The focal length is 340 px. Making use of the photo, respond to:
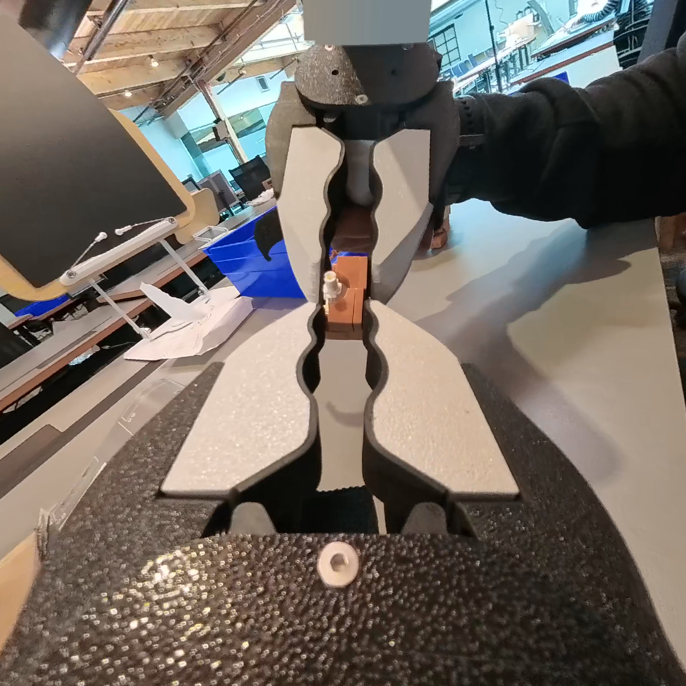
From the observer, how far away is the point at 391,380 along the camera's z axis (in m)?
0.088

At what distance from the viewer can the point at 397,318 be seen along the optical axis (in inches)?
4.46

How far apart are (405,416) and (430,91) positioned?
16.3cm

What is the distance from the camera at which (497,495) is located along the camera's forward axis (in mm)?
63

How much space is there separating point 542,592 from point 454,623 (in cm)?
1.4

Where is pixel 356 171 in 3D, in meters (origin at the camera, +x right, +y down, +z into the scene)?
(0.008, -0.097, 0.187)

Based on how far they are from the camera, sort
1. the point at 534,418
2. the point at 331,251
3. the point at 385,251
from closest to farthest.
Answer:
the point at 385,251 → the point at 534,418 → the point at 331,251

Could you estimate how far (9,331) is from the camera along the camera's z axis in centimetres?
211.9

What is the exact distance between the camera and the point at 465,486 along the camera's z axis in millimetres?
64

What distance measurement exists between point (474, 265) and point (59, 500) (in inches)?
18.92

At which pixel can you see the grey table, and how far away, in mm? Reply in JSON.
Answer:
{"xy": [551, 367], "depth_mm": 220}

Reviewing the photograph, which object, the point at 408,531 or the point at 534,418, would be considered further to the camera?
the point at 534,418

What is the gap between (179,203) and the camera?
25.63 inches

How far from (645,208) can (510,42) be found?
5.991 meters

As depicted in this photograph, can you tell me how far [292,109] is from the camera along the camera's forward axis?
16.7cm

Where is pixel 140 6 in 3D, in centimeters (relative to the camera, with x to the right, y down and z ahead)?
(-251.8, -419.8, 409.5)

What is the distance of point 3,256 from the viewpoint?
49.2 cm

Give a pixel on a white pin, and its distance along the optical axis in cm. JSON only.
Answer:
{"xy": [331, 290], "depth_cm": 13.3}
